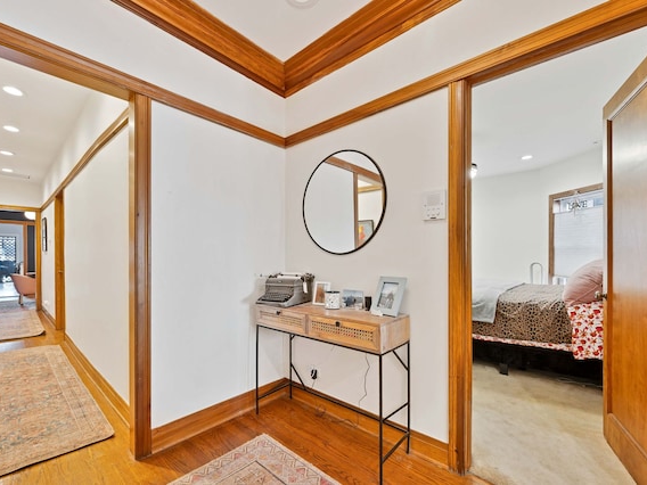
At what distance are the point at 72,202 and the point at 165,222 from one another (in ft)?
8.76

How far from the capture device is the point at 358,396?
2158 millimetres

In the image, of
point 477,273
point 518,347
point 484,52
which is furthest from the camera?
point 477,273

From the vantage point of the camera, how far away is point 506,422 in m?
2.19

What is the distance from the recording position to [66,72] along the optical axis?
155cm

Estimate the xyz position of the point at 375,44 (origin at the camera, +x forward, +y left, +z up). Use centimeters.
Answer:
(210, -35, 133)

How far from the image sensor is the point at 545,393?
2.64 meters

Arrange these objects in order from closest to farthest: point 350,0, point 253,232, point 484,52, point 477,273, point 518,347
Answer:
point 484,52, point 350,0, point 253,232, point 518,347, point 477,273

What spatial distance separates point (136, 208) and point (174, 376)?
1.07 meters

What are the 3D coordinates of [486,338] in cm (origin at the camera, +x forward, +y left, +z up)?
(311, -160, -95)

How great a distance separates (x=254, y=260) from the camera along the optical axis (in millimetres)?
2440

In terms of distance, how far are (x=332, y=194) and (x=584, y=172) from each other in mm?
4401

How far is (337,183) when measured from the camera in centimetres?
235

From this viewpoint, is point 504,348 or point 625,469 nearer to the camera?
point 625,469

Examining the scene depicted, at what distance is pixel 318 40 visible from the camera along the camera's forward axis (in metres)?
2.27

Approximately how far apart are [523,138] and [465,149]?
3.06 metres

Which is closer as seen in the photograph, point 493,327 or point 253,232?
point 253,232

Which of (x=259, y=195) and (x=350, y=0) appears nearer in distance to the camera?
(x=350, y=0)

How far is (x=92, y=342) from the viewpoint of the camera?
2.82 metres

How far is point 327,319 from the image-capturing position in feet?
6.08

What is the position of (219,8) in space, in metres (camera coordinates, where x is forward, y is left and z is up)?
(1.96, 0.67, 1.50)

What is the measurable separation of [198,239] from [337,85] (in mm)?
1519

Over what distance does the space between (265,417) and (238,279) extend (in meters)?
1.02
